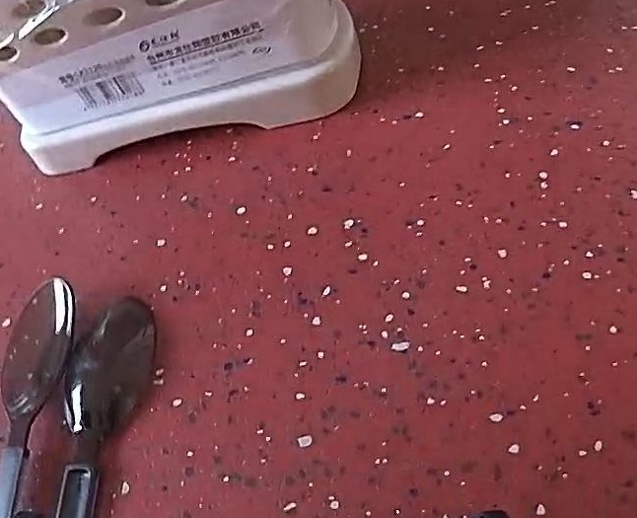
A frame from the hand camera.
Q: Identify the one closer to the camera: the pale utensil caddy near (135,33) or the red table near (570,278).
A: Should be the red table.
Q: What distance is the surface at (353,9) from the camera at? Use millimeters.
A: I'd estimate 291 mm.
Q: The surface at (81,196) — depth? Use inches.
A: Roughly 9.8 in.
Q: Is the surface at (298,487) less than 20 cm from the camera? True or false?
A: True.
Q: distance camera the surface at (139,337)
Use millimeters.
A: Approximately 189 mm.
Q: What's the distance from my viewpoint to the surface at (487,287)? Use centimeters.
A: Looks like 17.3 cm.
